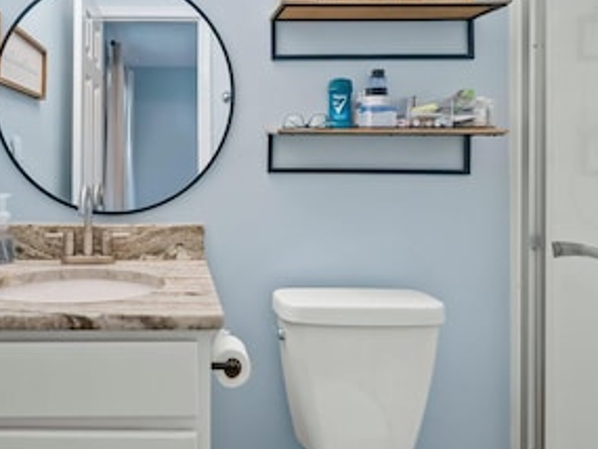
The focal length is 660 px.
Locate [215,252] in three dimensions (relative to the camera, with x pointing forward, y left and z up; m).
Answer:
(1.85, 0.24, -0.08)

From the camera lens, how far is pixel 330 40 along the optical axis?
72.8 inches

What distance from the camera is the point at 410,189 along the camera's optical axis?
75.7 inches

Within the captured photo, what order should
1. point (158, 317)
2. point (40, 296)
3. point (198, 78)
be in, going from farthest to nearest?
1. point (198, 78)
2. point (40, 296)
3. point (158, 317)

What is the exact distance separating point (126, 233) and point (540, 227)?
1.11 m

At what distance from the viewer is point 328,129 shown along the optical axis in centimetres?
175

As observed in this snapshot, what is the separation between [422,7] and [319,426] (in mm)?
1086

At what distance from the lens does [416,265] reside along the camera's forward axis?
1940mm

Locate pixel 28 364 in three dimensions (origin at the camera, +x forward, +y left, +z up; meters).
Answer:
(1.13, 0.48, -0.25)

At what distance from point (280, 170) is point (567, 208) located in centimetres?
72

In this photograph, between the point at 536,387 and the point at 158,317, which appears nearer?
the point at 158,317

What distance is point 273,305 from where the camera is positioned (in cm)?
176

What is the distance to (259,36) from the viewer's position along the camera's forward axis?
5.97ft

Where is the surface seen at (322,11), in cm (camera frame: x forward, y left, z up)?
(172, -5, 56)

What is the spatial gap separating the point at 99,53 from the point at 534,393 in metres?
1.50

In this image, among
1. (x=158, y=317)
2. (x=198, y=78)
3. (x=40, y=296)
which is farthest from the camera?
(x=198, y=78)

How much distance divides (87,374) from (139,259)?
65 cm

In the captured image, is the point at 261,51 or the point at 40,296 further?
the point at 261,51

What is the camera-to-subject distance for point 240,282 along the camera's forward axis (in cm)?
185

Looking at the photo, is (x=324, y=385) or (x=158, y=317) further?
(x=324, y=385)

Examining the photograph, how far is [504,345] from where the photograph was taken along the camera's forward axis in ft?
6.61

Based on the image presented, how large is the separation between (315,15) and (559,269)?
0.90 m

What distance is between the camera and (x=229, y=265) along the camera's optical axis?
6.07ft
